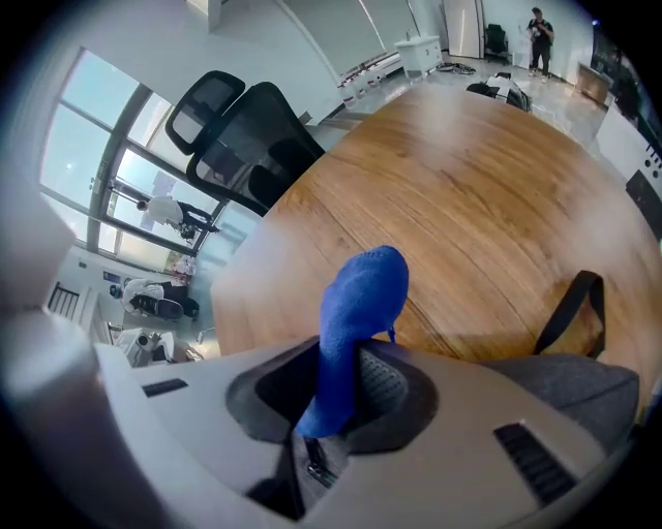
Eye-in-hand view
Q: I want to know how far the spot at pixel [324, 192] is from the camera. A rough figure will do.
A: In camera coordinates, the spot at pixel [324, 192] has a depth of 0.32 meters.
Q: I want to know how far the spot at pixel [430, 282] is from the camera. A rough figure will do.
A: In camera coordinates, the spot at pixel [430, 282] has a depth of 0.18 meters.
Q: I want to know how far the spot at pixel [448, 156] is from the camera. A rough figure will do.
A: In camera coordinates, the spot at pixel [448, 156] has a depth of 0.20 meters.
Q: I want to know how far the spot at pixel [294, 358] is from the camera. A rough figure will do.
A: In camera coordinates, the spot at pixel [294, 358] has a depth of 0.07 meters.
Q: I want to know how far the spot at pixel [202, 252] is from the camera. A rough figure will do.
A: In camera coordinates, the spot at pixel [202, 252] has a depth of 3.12 meters.
Q: I want to know how far the spot at pixel [453, 273] is from the camera. A rough figure will do.
A: In camera coordinates, the spot at pixel [453, 273] has a depth of 0.17 meters.
Q: Give me the depth of the spot at pixel [205, 154]. A rough figure will do.
A: From the lens, the spot at pixel [205, 154] is about 0.46 meters away.
